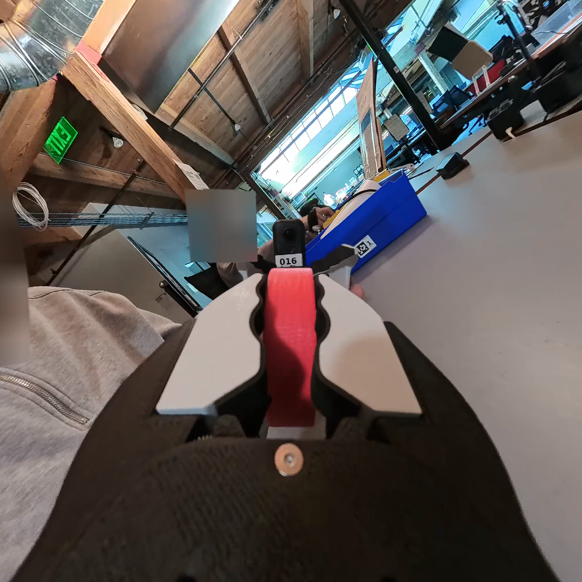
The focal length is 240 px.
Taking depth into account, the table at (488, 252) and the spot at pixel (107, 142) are 443.1 cm apart.
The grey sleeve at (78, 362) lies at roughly 31.7 cm from the camera.
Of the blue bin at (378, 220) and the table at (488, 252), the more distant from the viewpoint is the blue bin.
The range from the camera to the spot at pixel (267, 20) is 350.4 cm.
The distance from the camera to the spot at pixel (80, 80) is 176.6 cm.
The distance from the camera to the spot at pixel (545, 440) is 10.9 cm.
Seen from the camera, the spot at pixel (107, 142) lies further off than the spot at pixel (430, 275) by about 294.6 cm.
